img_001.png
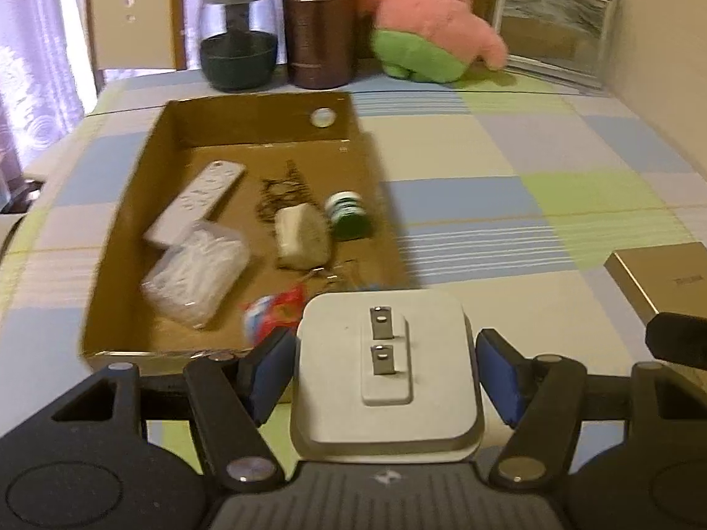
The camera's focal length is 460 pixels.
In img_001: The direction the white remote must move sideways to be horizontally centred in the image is right.
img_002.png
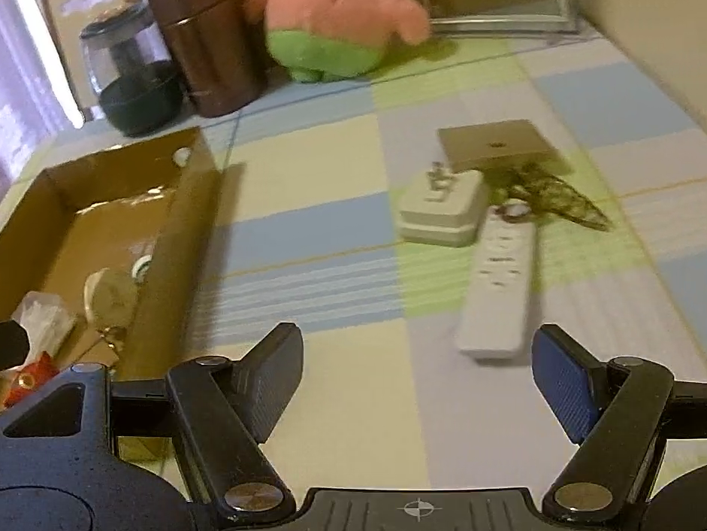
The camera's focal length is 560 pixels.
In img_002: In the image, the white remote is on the right.
